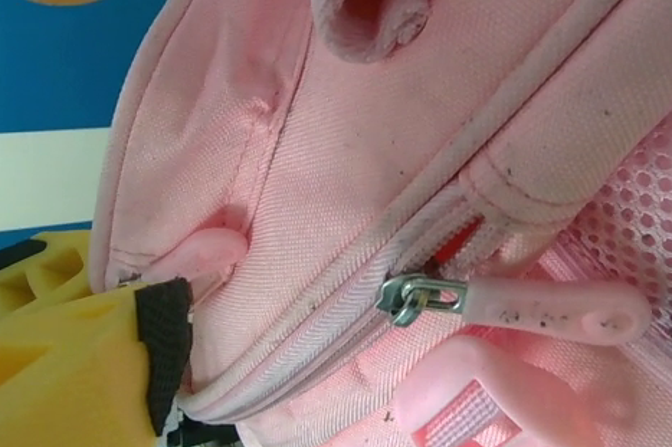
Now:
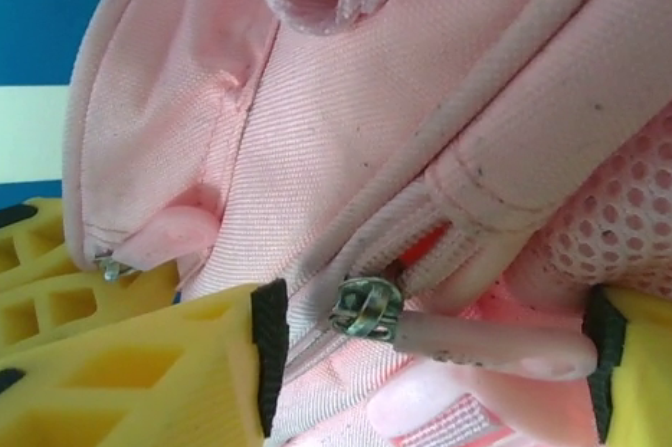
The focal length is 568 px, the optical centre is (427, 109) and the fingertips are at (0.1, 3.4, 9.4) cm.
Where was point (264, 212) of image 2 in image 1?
[300, 222]
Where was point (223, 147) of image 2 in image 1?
[253, 168]
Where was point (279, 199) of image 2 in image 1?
[316, 209]
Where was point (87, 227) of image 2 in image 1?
[113, 253]
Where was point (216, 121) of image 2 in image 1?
[246, 144]
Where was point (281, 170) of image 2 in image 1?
[317, 183]
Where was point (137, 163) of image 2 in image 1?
[170, 186]
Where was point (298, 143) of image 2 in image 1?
[333, 158]
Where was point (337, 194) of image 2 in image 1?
[374, 201]
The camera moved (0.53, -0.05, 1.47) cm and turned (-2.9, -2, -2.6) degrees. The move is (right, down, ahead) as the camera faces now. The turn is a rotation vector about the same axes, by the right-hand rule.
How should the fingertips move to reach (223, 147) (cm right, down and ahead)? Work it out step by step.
Match in image 1: (253, 168)
Lens distortion: small
With the camera's turn undone = (253, 168) rotated by (2.9, 2, 2.6) degrees = (273, 131)
Shift in x = 273 - 223 = 50 px
Pixels from centre = 273 - 427 = -154 px
Depth = (focal length * move right - pixels from centre * move ahead) / shift = (568 * 0.53 - (-154) * 1.47) / 50 = (301.04 - (-226.38)) / 50 = 527.42 / 50 = 10.5 cm
Right of the camera = (x - centre x) * depth / focal length = (223 - 427) * 10.5 / 568 = -3.8 cm
Down from the camera = (y - centre y) * depth / focal length = (147 - 109) * 10.5 / 568 = 0.7 cm
From the fingertips = (right, down, depth) - fingertips = (-3.8, 0.7, 10.5) - (0.1, 3.4, 9.4) = (-3.9, -2.7, 1.1) cm
Between the fingers? no
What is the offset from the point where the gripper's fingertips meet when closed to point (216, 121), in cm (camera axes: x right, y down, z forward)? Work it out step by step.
Match in image 1: (246, 144)
Lens distortion: small
With the camera's turn undone = (246, 144) rotated by (2.9, 2, 2.6) degrees = (267, 107)
Shift in x = 267 - 216 = 51 px
Pixels from centre = 267 - 427 = -160 px
Depth = (focal length * move right - pixels from centre * move ahead) / shift = (568 * 0.53 - (-160) * 1.47) / 51 = (301.04 - (-235.2)) / 51 = 536.24 / 51 = 10.5 cm
Right of the camera = (x - centre x) * depth / focal length = (216 - 427) * 10.5 / 568 = -3.9 cm
Down from the camera = (y - centre y) * depth / focal length = (121 - 109) * 10.5 / 568 = 0.2 cm
From the fingertips = (right, down, depth) - fingertips = (-3.9, 0.2, 10.5) - (0.1, 3.4, 9.4) = (-4.0, -3.2, 1.1) cm
Between the fingers? no
